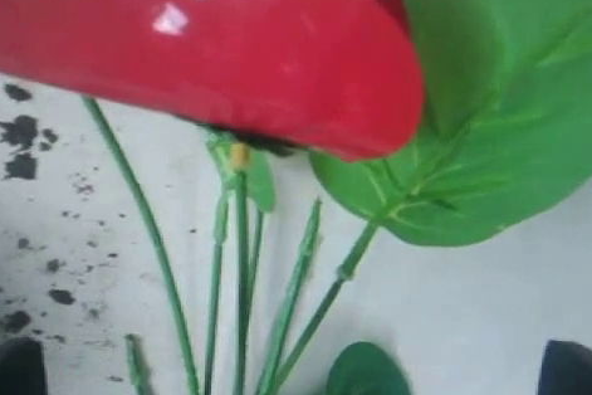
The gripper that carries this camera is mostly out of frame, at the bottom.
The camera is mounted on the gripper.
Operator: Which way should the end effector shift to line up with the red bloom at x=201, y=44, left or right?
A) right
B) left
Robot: B
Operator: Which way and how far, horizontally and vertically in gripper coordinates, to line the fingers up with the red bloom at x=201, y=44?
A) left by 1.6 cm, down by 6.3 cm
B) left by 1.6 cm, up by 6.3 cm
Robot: B
